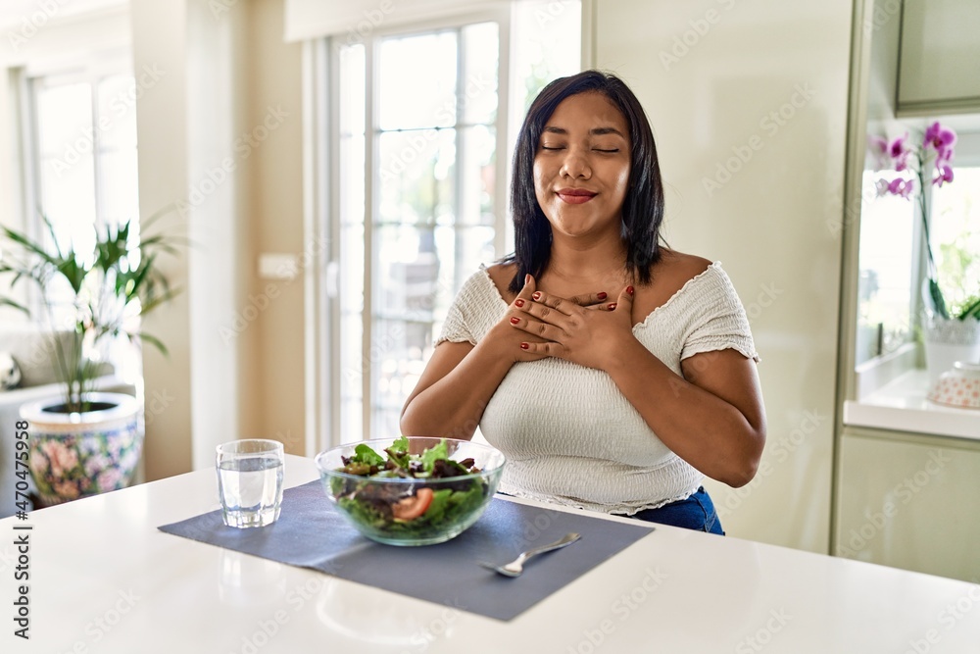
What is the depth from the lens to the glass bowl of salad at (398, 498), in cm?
98.0
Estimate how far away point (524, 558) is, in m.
0.95
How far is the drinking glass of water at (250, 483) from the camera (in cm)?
108.2
